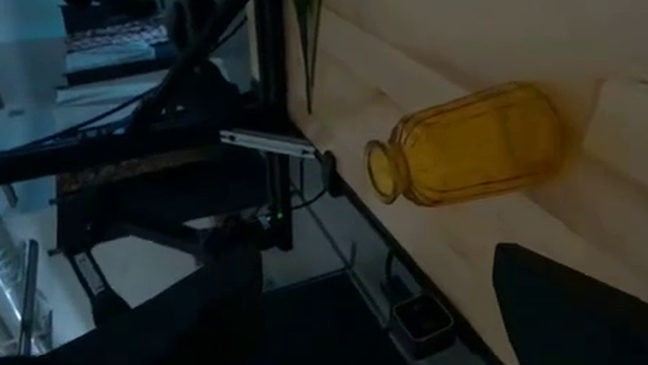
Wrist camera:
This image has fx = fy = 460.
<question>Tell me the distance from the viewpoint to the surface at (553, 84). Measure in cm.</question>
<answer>Roughly 26.3 cm.</answer>
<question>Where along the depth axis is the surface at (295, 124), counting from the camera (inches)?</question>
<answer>Roughly 27.9 in.</answer>
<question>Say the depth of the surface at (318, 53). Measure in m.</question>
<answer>Roughly 0.564 m.</answer>
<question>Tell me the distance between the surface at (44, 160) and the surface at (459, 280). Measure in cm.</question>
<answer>Roughly 53.1 cm.</answer>
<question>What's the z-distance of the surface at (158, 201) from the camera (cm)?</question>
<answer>Roughly 324.4 cm.</answer>
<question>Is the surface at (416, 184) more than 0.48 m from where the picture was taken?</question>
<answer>No.</answer>
